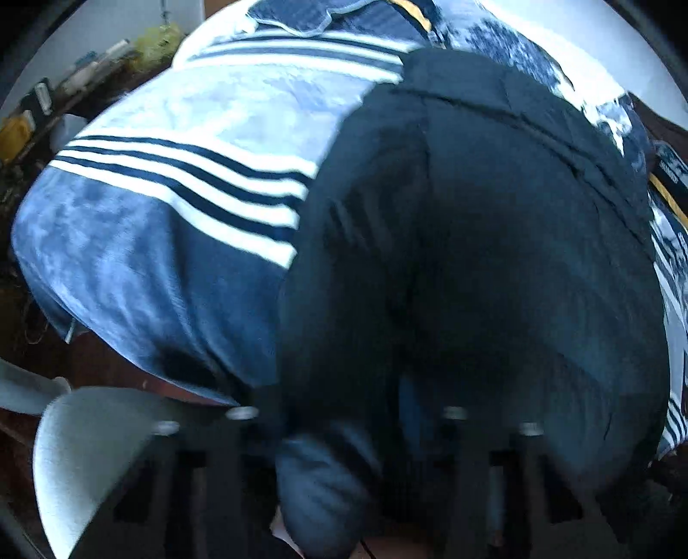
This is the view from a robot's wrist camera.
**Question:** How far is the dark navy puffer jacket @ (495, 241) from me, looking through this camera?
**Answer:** 14.5 centimetres

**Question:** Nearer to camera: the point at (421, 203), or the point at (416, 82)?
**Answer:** The point at (421, 203)

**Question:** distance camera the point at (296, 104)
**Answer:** 23.9 centimetres

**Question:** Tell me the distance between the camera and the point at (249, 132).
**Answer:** 21.4 centimetres

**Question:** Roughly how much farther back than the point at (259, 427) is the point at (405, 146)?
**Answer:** 9.6 centimetres

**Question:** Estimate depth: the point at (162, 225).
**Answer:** 15.2 centimetres

